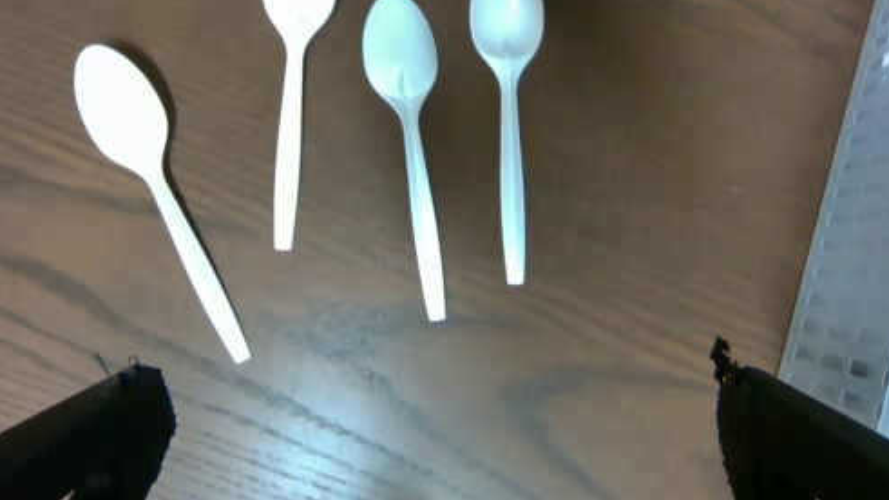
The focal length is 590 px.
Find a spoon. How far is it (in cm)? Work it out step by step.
Location: (120, 107)
Opposite edges: (89, 46), (245, 358)
Size in the image = √((245 − 89)² + (358 − 46)²) = 349 px
True size ≈ 17.0 cm
Distance = focal length × true size / size in the image = 590 × 17.0 / 349 = 28.7 cm
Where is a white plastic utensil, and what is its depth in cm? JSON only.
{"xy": [399, 46], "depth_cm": 29.7}
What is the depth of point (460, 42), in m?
0.303
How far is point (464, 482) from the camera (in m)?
0.284
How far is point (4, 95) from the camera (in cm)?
29.3
